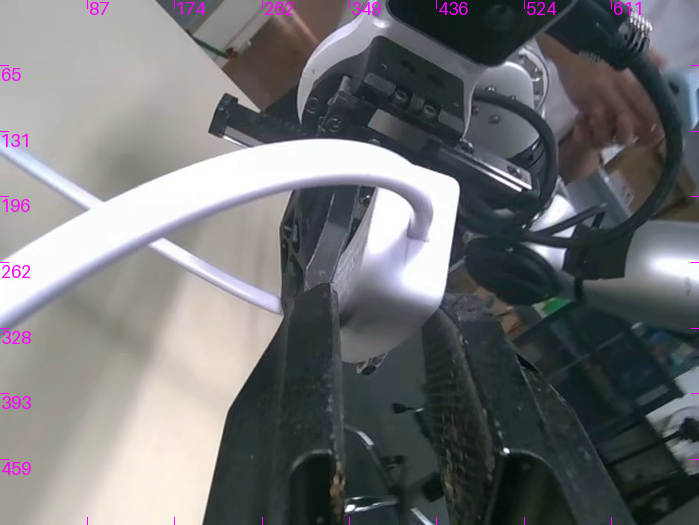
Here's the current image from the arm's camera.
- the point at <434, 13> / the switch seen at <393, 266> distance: 3.6 inches.
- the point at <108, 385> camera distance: 7.5 inches.
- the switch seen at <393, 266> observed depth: 3.1 inches.
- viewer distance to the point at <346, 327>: 3.6 inches.
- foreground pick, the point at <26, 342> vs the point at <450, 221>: The point at <450, 221>.
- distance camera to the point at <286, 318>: 3.1 inches.
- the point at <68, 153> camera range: 9.8 inches.
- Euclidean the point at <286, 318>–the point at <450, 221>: 1.2 inches.
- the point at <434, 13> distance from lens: 5.4 inches.
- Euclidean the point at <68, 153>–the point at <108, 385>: 5.1 inches.
